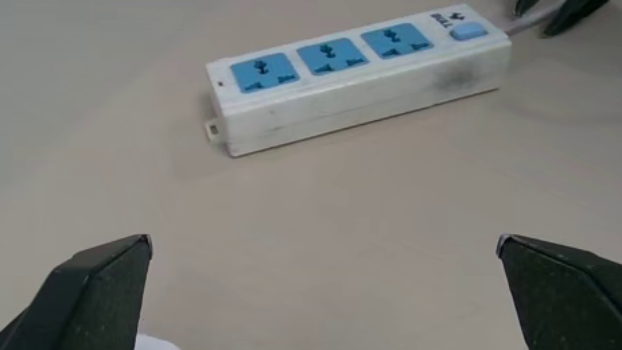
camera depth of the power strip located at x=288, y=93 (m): 0.29
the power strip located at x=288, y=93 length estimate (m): 0.17
